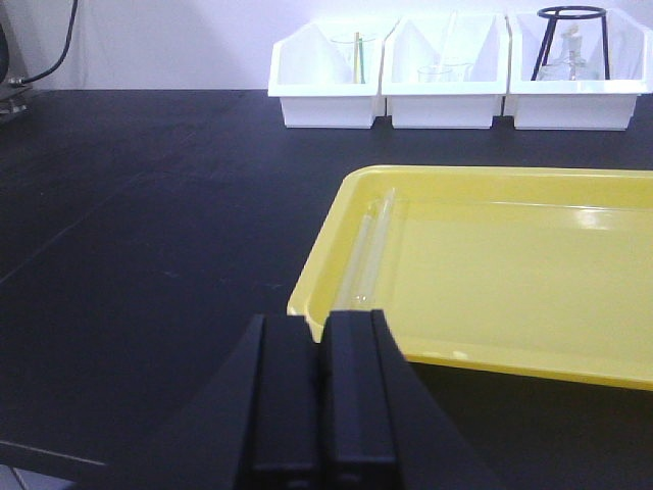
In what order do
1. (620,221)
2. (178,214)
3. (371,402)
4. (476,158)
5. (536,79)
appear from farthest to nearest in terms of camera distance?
(536,79), (476,158), (178,214), (620,221), (371,402)

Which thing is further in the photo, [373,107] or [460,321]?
[373,107]

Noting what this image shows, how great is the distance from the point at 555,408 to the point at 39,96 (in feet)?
3.54

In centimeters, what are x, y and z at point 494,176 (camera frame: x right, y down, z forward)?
(16.8, -4.7, 47.7)

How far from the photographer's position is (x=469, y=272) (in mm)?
400

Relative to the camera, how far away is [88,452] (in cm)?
28.7

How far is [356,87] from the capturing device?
0.66 metres

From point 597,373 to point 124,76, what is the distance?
3.207ft

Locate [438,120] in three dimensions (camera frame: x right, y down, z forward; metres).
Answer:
(0.163, -0.141, 0.676)

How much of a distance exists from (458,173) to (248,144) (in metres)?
0.32

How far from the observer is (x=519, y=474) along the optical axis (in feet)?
0.83

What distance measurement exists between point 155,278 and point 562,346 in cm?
31.5

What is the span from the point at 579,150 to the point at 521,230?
20.9 cm

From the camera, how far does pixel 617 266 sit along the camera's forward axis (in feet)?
1.28

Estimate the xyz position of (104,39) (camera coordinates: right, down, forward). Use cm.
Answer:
(-40.9, -35.9, 97.0)

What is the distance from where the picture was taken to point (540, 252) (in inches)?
16.31

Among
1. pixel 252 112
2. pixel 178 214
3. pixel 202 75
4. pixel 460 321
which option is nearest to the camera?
pixel 460 321

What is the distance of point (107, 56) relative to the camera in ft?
3.24

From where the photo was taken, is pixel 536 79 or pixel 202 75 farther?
pixel 202 75

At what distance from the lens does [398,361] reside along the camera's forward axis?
9.4cm

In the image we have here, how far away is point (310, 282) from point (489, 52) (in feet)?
1.86

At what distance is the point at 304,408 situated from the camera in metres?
0.09

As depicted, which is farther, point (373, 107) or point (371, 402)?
point (373, 107)
